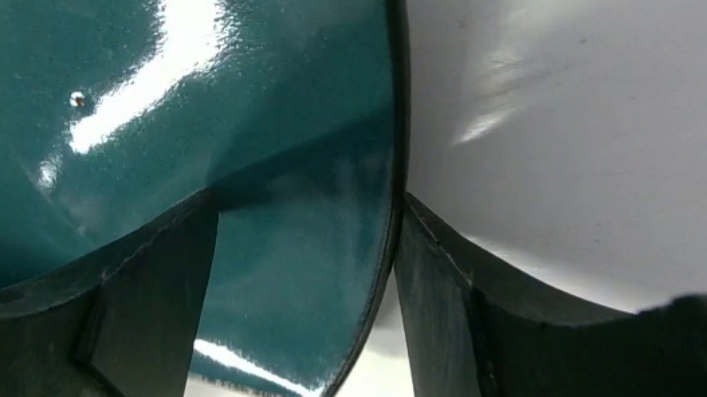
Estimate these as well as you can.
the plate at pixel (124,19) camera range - 12.9 centimeters.
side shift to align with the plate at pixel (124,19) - 4.3 centimeters to the left.
